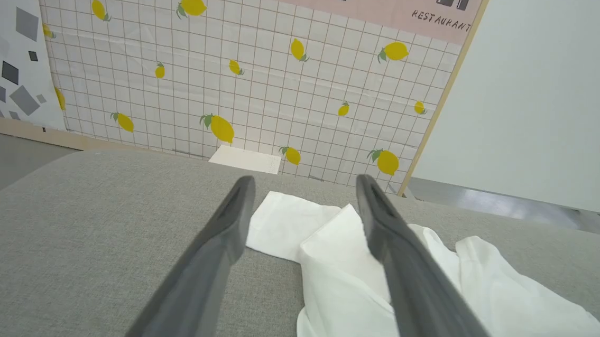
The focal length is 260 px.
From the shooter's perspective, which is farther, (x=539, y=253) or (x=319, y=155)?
(x=319, y=155)

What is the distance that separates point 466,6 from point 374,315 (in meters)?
0.86

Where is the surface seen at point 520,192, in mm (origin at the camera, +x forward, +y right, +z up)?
(1207, 1030, -110)

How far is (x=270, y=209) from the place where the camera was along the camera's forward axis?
12.74 inches

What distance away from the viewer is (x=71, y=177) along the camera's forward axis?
12.57 inches

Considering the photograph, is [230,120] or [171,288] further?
[230,120]

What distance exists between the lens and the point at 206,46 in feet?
2.54

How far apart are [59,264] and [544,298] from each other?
1.379 ft

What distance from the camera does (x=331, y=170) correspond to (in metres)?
0.97

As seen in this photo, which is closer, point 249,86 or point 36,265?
point 36,265

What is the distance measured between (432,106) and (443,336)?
0.90 meters

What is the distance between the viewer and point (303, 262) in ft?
0.83

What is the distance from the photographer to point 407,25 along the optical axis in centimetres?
73.5

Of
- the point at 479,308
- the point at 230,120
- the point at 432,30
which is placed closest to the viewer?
the point at 479,308

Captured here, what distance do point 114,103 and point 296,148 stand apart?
0.65 metres

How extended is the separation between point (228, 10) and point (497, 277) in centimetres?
83.5

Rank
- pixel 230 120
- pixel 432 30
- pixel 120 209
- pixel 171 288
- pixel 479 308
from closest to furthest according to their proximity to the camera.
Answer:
pixel 171 288, pixel 479 308, pixel 120 209, pixel 432 30, pixel 230 120

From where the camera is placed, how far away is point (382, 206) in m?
0.10

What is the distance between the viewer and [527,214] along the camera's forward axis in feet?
4.15

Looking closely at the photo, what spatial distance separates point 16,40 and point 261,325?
1180 millimetres

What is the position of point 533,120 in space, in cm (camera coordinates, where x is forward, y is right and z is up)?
(104.1, 94.8, 19.7)

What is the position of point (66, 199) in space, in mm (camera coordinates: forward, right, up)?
(281, -265, -36)

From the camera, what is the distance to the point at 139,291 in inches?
7.93
